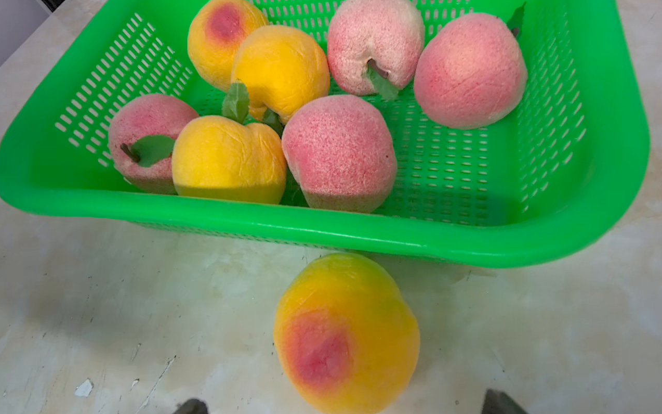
Is the point at (442, 22) at a shallower depth than the point at (388, 384)? Return a boolean.
Answer:
False
distance the point at (10, 302) and the point at (583, 284)
Answer:
Roughly 44.0 centimeters.
Estimate the real-world distance between the point at (388, 384) and the point at (245, 244).
Answer:
Roughly 16.1 centimeters.
What's the depth to the point at (245, 244)?
Answer:
Roughly 28.1 centimeters.
Distance of the point at (455, 217) from the lens?
Answer:
Roughly 24.5 centimeters.
